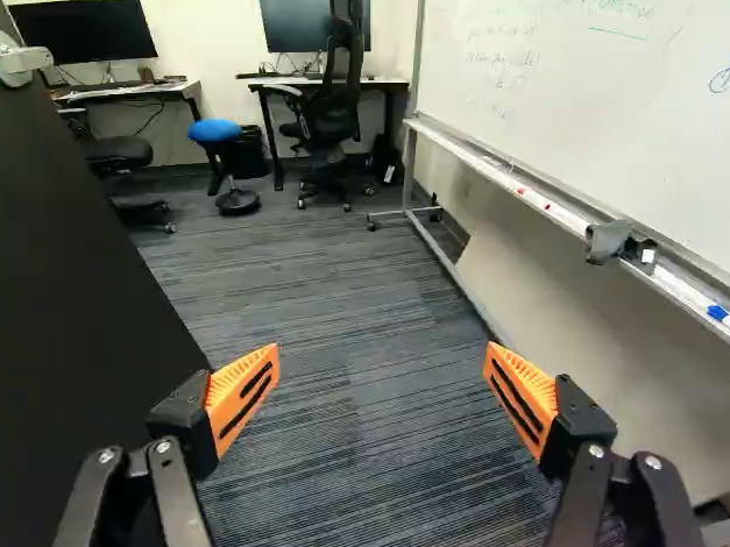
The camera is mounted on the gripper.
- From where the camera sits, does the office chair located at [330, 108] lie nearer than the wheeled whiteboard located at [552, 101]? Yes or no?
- No.
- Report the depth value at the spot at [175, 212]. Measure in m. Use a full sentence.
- Seen from the camera, the spot at [175, 212] lies at a depth of 2.23 m.
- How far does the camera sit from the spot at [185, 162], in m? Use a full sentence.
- The estimated depth of the spot at [185, 162] from the camera is 2.81 m.
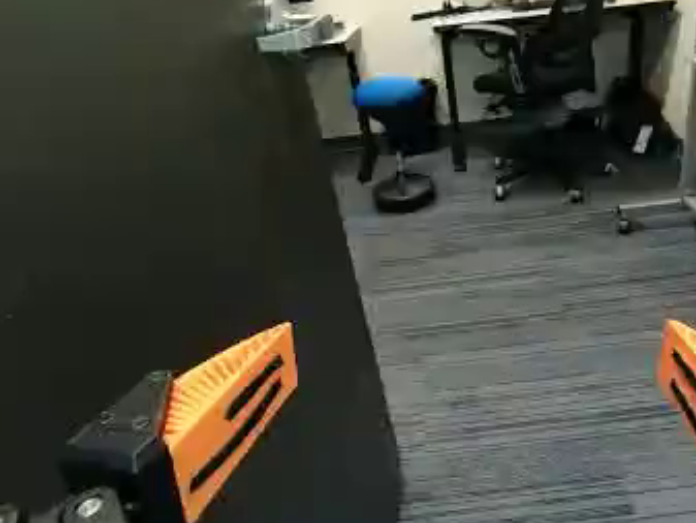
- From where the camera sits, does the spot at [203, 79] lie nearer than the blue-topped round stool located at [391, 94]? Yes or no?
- Yes.
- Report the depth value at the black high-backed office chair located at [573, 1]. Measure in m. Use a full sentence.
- Seen from the camera, the black high-backed office chair located at [573, 1] lies at a depth of 1.79 m.
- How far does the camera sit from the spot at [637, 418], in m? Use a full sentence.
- The estimated depth of the spot at [637, 418] from the camera is 1.13 m.
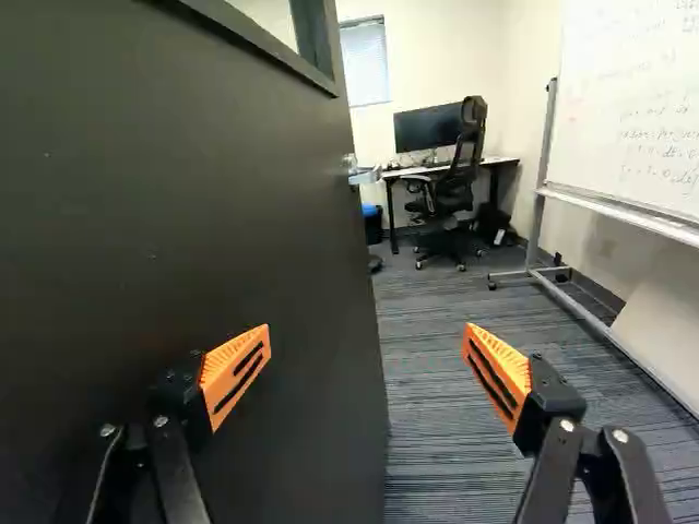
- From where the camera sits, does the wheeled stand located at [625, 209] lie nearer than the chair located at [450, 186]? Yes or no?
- Yes.
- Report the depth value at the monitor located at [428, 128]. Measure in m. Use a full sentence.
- Seen from the camera, the monitor located at [428, 128] lies at a depth of 2.47 m.
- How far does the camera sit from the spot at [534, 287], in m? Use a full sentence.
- The estimated depth of the spot at [534, 287] from the camera is 1.83 m.
